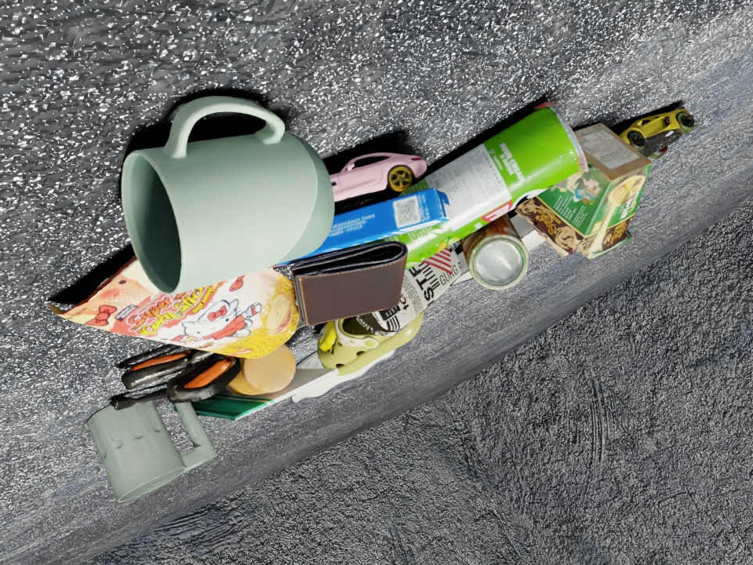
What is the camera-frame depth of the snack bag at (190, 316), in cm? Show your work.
Opposite edges: (49, 305), (300, 322)
Real size across the view ≈ 20.9 cm
Apparent size = √((300 - 49)² + (322 - 305)²) = 252 px
Focal length ≈ 720 px
Depth = focal length · real size / apparent size = 720 · 20.9 / 252 = 59.7 cm
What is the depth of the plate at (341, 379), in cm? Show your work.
Opposite edges: (292, 402), (395, 350)
Real size across the view ≈ 19.5 cm
Apparent size = √((395 - 292)² + (402 - 350)²) = 115 px
Depth = focal length · real size / apparent size = 720 · 19.5 / 115 = 122.1 cm
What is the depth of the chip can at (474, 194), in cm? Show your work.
Opposite edges: (388, 239), (574, 134)
Real size across the view ≈ 19.8 cm
Apparent size = √((574 - 388)² + (239 - 134)²) = 214 px
Depth = focal length · real size / apparent size = 720 · 19.8 / 214 = 66.6 cm
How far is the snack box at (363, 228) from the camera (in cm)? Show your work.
Opposite edges: (295, 259), (447, 217)
Real size across the view ≈ 12.8 cm
Apparent size = √((447 - 295)² + (259 - 217)²) = 158 px
Depth = focal length · real size / apparent size = 720 · 12.8 / 158 = 58.3 cm
